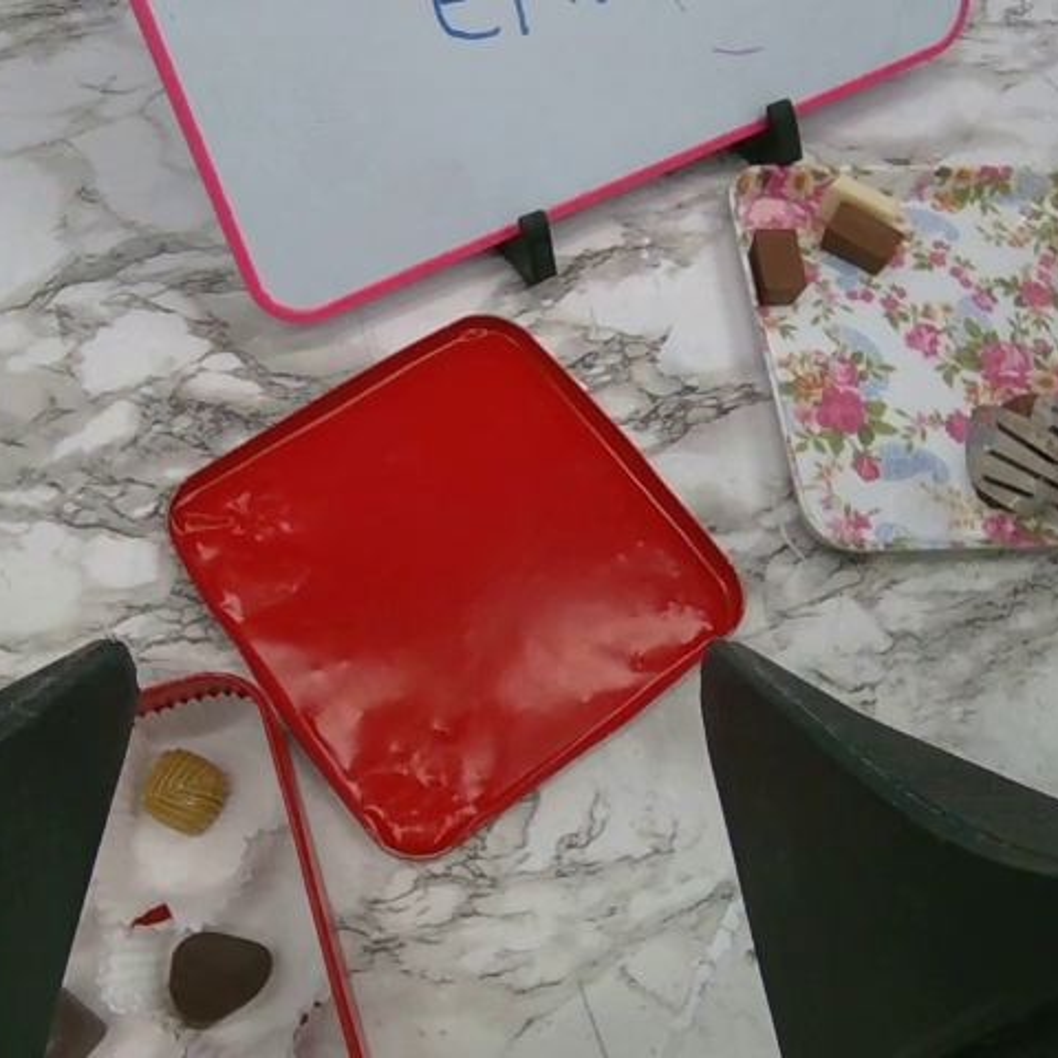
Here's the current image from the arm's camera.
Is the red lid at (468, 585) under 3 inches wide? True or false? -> False
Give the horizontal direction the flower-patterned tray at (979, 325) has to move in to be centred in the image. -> Left
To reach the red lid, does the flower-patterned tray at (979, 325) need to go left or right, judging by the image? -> Left
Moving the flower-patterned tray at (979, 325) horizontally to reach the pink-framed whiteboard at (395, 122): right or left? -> Left
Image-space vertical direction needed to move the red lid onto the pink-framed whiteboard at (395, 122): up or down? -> Up
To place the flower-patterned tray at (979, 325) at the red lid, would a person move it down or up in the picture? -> Down
